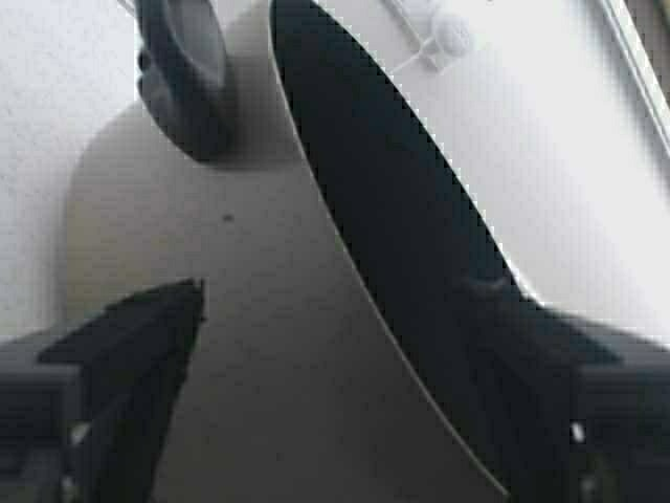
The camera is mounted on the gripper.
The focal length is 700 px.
The camera is separated from the point at <446, 18> by 0.55 meters.
The point at <357, 23> sits 0.57 meters from the camera.
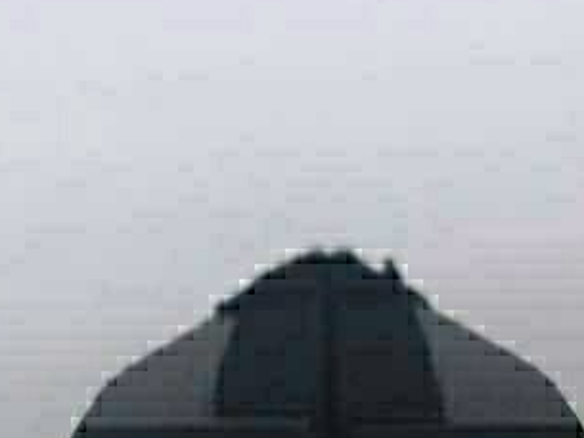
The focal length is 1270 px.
The camera is separated from the point at <58, 425> by 0.52 meters.
The point at <521, 73> sits 0.73 meters from the camera.
